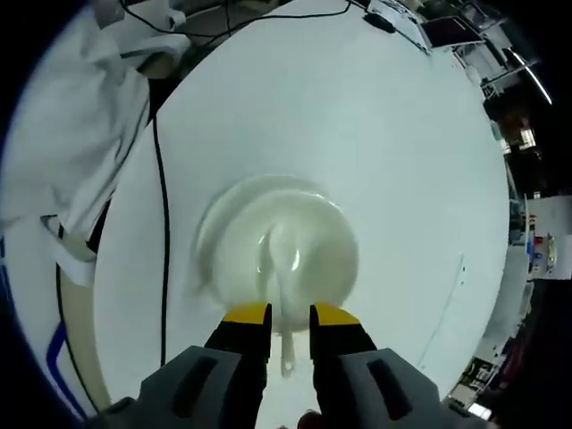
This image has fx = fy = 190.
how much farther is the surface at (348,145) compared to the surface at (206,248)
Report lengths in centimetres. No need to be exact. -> Something like 4 cm.
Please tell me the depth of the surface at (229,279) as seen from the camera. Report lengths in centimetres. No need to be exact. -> About 17 cm from the camera.
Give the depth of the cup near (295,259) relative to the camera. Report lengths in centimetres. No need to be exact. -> 17 cm or so.
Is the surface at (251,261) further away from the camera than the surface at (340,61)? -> no
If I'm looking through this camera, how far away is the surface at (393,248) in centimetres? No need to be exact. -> 22 cm, roughly.
